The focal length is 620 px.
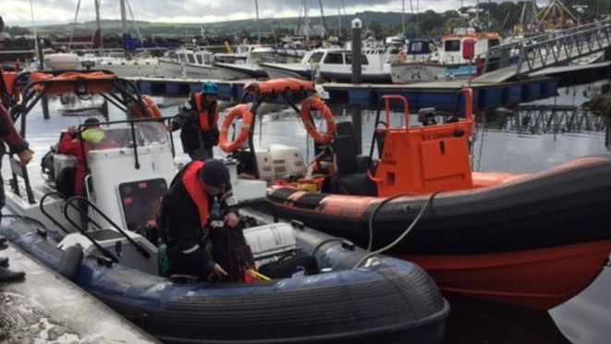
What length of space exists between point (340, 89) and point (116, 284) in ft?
72.1

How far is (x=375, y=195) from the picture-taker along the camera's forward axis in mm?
7139

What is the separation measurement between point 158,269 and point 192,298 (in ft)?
3.33

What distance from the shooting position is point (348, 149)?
7.52 metres

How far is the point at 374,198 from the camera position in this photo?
6.51m

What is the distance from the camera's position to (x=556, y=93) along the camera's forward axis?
88.6 feet

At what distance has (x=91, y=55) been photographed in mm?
43098

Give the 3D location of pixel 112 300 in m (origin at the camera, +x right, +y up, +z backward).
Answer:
(-1.35, -0.89, -4.22)

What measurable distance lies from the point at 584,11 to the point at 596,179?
66525mm

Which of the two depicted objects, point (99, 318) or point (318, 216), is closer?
point (99, 318)

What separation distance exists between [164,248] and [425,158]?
3.21 metres

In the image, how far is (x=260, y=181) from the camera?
6.78 m

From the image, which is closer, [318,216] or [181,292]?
[181,292]

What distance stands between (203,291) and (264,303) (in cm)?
46

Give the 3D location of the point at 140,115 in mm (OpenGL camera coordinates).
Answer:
(-1807, 621, -6672)

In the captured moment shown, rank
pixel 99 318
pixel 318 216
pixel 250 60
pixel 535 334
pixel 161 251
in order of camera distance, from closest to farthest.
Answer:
1. pixel 99 318
2. pixel 161 251
3. pixel 535 334
4. pixel 318 216
5. pixel 250 60

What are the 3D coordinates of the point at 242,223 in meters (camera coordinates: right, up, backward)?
(-0.55, -0.45, -5.36)

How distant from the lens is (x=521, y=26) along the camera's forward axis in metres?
52.8

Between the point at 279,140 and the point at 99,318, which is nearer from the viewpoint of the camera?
the point at 99,318

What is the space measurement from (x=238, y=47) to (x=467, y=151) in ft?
140

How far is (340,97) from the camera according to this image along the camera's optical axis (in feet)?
85.6

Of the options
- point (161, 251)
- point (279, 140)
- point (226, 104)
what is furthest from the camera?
point (226, 104)

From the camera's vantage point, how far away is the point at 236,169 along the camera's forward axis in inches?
280
